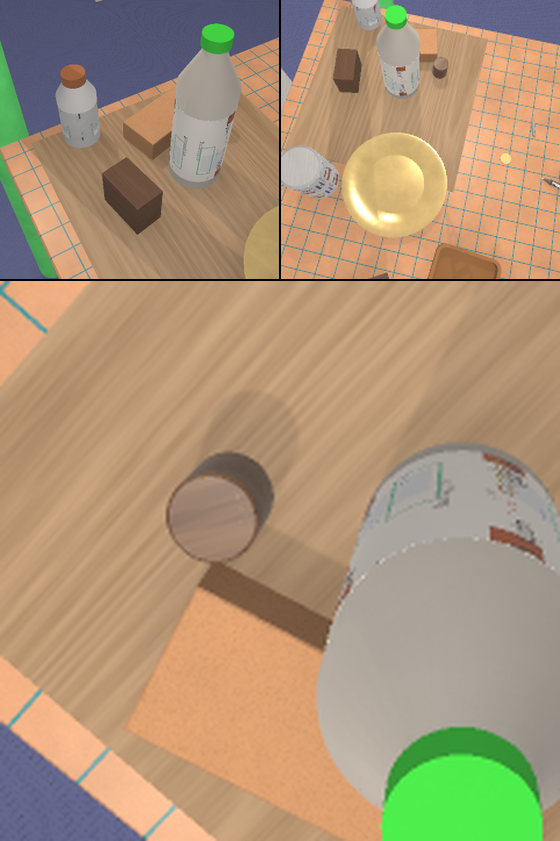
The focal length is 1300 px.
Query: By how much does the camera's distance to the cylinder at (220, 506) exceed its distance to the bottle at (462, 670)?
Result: The cylinder at (220, 506) is farther from the camera than the bottle at (462, 670) by 143 millimeters.
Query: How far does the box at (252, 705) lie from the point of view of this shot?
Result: Looking through the camera, the box at (252, 705) is about 427 millimeters away.
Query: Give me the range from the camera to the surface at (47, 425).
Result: The distance from the camera to the surface at (47, 425) is 445 millimeters.
